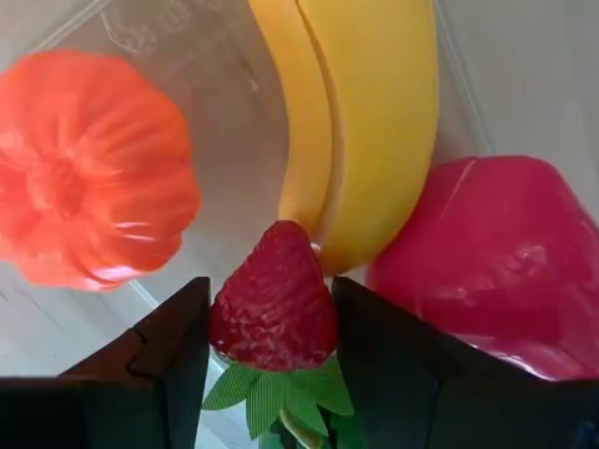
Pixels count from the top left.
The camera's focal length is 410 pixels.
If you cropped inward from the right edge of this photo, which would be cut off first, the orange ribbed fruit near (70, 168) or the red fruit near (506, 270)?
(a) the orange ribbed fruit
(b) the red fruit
b
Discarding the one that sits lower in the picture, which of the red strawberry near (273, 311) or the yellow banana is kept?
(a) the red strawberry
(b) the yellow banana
b
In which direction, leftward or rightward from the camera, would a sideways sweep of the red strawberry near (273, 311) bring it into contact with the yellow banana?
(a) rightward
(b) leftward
a
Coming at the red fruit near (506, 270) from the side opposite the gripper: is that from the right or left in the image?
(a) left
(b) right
b
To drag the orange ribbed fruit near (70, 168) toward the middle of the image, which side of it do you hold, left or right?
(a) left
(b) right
b
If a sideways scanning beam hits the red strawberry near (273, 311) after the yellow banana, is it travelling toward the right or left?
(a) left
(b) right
a
